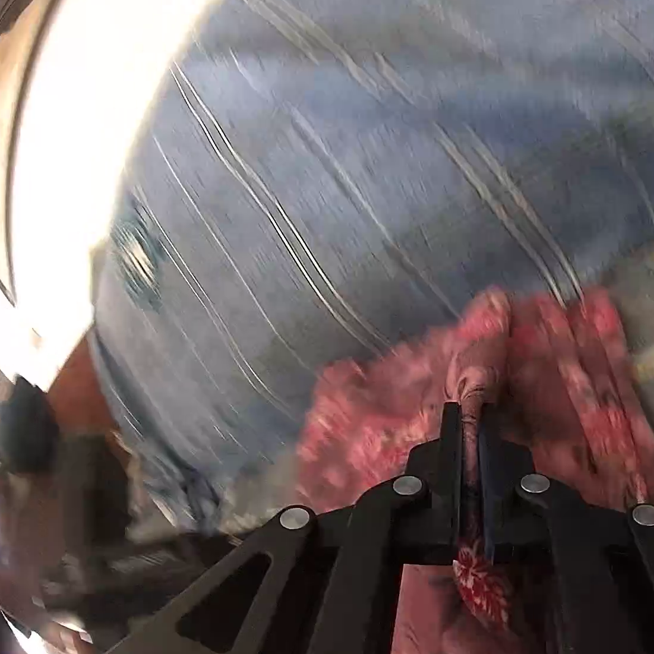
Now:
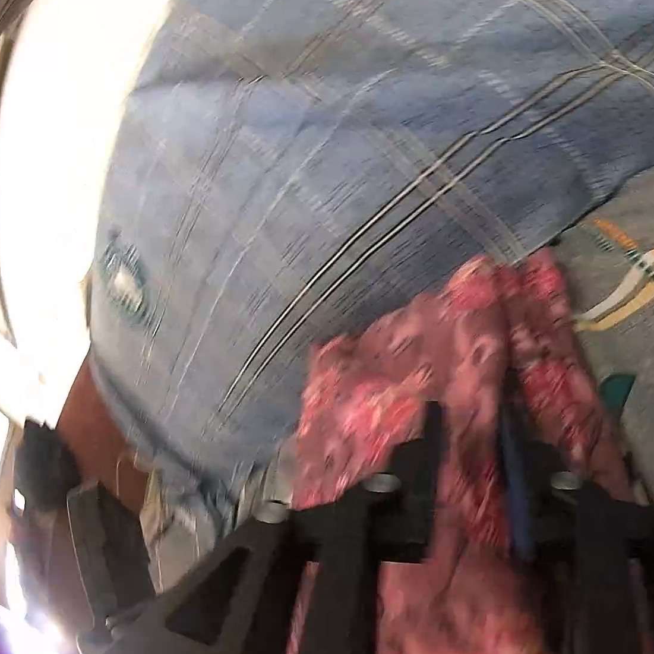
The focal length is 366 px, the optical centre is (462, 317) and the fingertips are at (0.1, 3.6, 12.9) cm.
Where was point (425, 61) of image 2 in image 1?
[502, 70]
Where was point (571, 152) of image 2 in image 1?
[637, 184]
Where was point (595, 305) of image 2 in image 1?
out of view
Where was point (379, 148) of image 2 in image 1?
[441, 150]
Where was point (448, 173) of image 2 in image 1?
[512, 187]
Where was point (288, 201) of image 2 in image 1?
[335, 193]
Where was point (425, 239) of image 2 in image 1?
[479, 254]
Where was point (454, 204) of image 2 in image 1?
[515, 220]
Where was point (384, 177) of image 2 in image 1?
[443, 181]
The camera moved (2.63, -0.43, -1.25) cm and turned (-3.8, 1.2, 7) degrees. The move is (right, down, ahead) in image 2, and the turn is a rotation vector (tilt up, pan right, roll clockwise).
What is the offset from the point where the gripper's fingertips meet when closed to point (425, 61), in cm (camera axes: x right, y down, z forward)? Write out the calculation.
In image 1: (502, 70)
Lens distortion: too large to triangulate
Depth ~ 19.9 cm
Right of the camera ~ -2.5 cm
Down from the camera ~ -17.0 cm
Offset = (right, down, depth) - fingertips = (-2.5, -17.0, 19.9) - (0.1, 3.6, 12.9) = (-2.6, -20.6, 7.0) cm
Between the fingers? no
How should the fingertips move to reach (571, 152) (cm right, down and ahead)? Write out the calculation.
In image 1: (637, 184)
Lens distortion: too large to triangulate
Depth ~ 22.1 cm
Right of the camera ~ 7.4 cm
Down from the camera ~ -11.1 cm
Offset = (right, down, depth) - fingertips = (7.4, -11.1, 22.1) - (0.1, 3.6, 12.9) = (7.3, -14.7, 9.2) cm
Between the fingers? no
